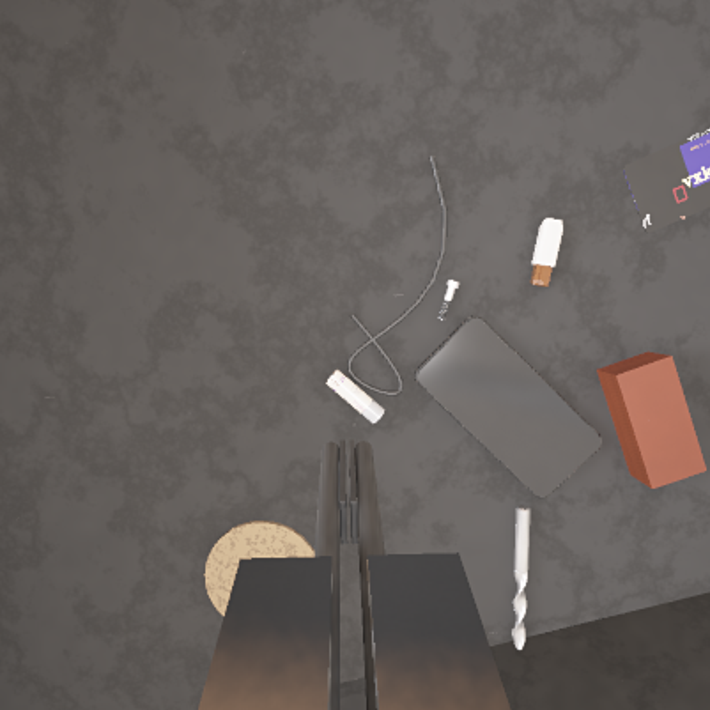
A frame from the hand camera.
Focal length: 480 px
**What is the distance between the camera and the card at [689, 176]? Answer in m.**
About 0.363 metres.

**What is the distance between the camera and the plug at [546, 250]? Answer in m.**
About 0.360 metres.

**What is the distance between the camera and the bolt at [448, 298]? Answer in m.**
About 0.368 metres.

**What is the distance between the camera and the battery at [355, 397]? Answer in m.**
About 0.371 metres.

